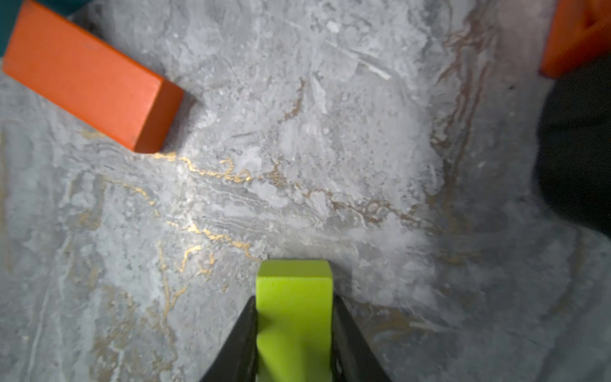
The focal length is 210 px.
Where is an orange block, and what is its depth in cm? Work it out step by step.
Pixel: (89, 75)
Edges: (69, 112), (110, 45)
Size in the image = √((110 - 69)² + (112 - 45)²) = 79 px
Physical size ≈ 2.8 cm
Distance from the camera = focal length × physical size / size in the image = 210 × 2.8 / 79 = 7.4 cm
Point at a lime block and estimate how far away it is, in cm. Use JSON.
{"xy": [294, 281], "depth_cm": 7.8}
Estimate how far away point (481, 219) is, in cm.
9.1
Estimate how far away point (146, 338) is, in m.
0.102
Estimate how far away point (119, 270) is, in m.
0.098
